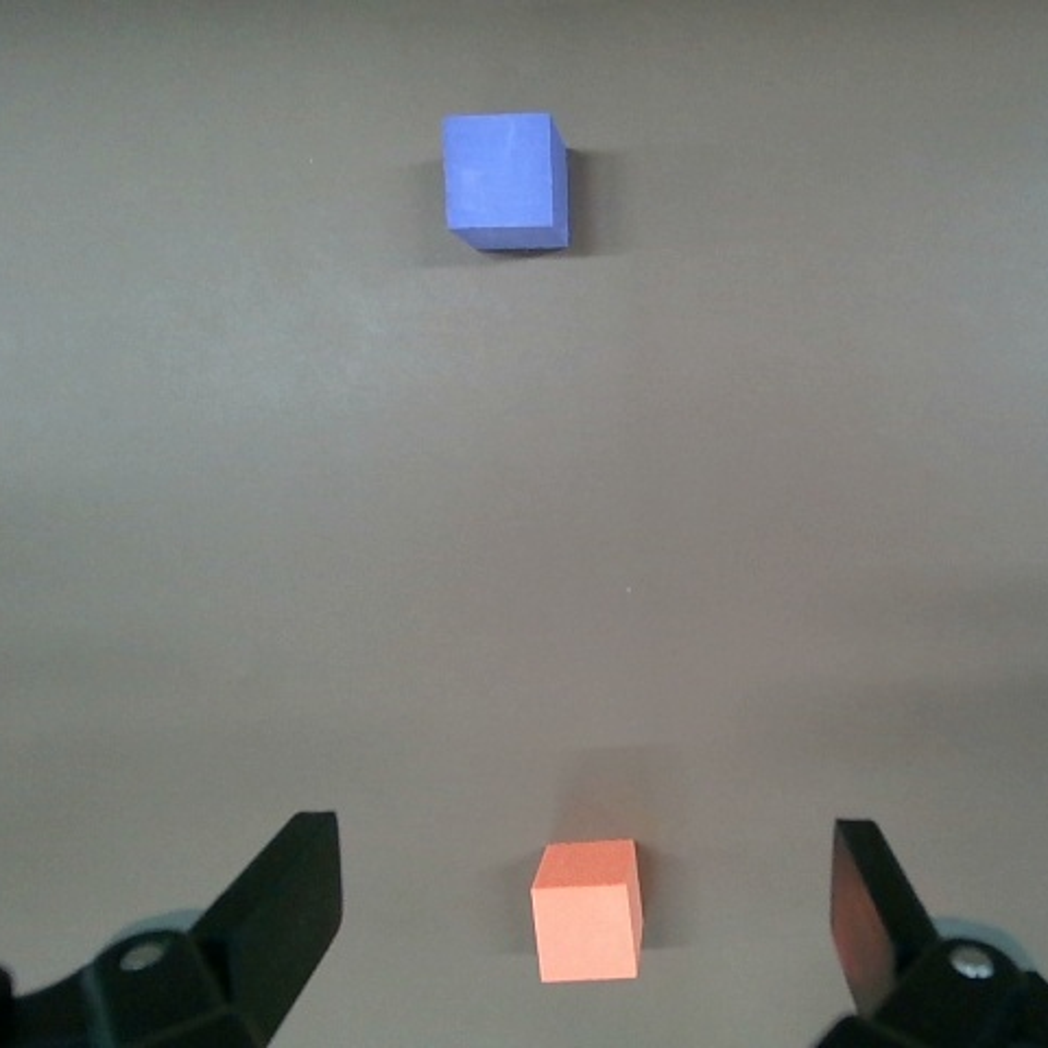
If the picture were flipped upside down, would the orange block near x=588, y=909 be above the purple block near x=505, y=180?
1) yes 2) no
1) yes
With y measured downward from the top of the image, whose center has the higher y number, the orange block near x=588, y=909 or the purple block near x=505, y=180?
1) the purple block 2) the orange block
2) the orange block
